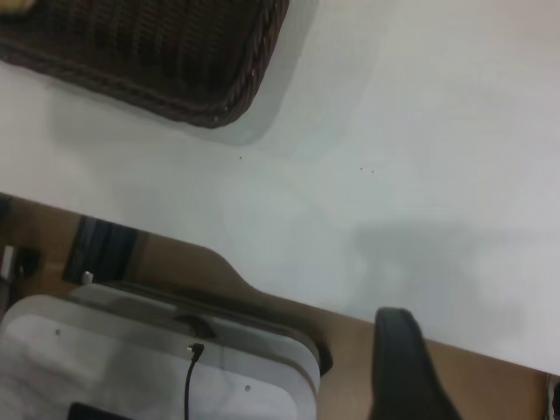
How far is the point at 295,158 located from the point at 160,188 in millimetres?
124

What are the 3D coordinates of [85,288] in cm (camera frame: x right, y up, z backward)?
(-36.4, -14.2, -102.7)

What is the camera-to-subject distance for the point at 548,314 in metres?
0.436

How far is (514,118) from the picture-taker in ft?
1.451

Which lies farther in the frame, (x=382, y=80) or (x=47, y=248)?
(x=47, y=248)

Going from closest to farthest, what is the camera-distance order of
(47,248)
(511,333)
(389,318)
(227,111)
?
1. (389,318)
2. (227,111)
3. (511,333)
4. (47,248)

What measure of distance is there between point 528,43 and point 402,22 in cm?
10.4

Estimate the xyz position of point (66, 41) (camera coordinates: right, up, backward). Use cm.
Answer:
(-18.1, 15.0, -46.5)

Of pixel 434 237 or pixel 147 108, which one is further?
pixel 434 237

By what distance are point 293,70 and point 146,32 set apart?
13.2cm

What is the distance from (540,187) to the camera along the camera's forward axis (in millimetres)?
439

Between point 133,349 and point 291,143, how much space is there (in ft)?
1.575

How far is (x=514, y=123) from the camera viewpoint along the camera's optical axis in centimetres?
44.2

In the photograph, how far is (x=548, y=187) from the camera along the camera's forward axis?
43.8 cm

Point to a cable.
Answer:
(187, 385)

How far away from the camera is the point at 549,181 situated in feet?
1.437

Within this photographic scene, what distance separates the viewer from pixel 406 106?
17.83 inches

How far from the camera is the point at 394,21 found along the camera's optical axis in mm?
455
